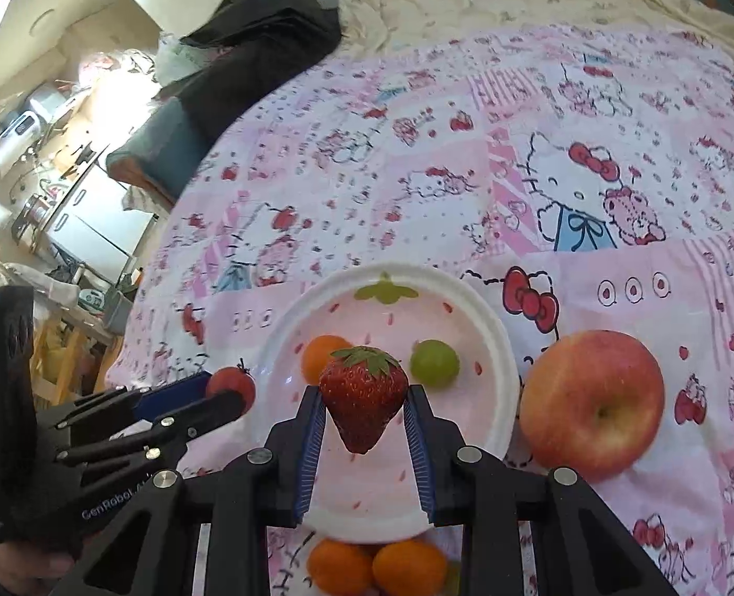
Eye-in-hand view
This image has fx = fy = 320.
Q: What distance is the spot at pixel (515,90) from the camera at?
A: The estimated depth of the spot at pixel (515,90) from the camera is 11.8 in.
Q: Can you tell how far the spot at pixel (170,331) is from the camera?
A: The camera is separated from the spot at pixel (170,331) by 12.8 in.
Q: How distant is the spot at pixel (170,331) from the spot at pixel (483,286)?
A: The real-world distance between the spot at pixel (483,286) and the spot at pixel (170,331) is approximately 13.1 in.
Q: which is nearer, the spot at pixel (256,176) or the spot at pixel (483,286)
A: Of the spot at pixel (256,176) and the spot at pixel (483,286), nearest the camera position is the spot at pixel (483,286).
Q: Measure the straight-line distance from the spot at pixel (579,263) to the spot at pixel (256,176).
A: The estimated distance from the spot at pixel (256,176) to the spot at pixel (579,263) is 15.7 in.
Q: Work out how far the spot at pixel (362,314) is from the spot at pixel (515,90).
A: distance from the spot at pixel (362,314) to the spot at pixel (515,90) is roughly 12.8 in
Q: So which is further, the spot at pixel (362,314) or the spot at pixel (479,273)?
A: Comparing the spot at pixel (479,273) and the spot at pixel (362,314), the more distant object is the spot at pixel (362,314).
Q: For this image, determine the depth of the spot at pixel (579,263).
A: By my estimate, the spot at pixel (579,263) is 7.3 in from the camera.
